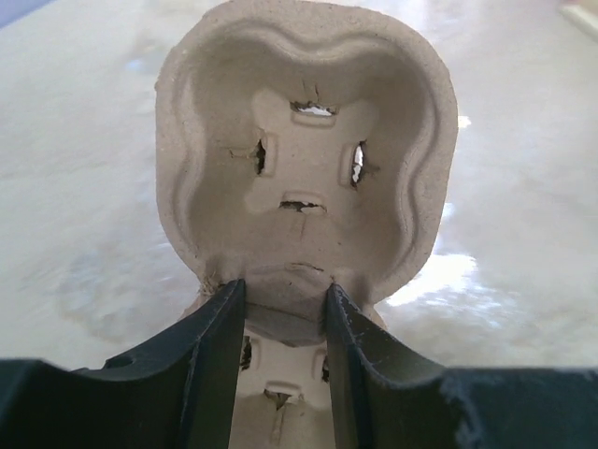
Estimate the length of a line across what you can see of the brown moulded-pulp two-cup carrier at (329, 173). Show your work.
Real size ~ 10.3 cm
Opposite edges: (157, 173), (448, 173)
Size in pixels = 448 - 157 = 291 px
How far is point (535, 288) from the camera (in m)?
0.273
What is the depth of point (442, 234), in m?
0.268
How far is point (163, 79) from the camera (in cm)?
12.2
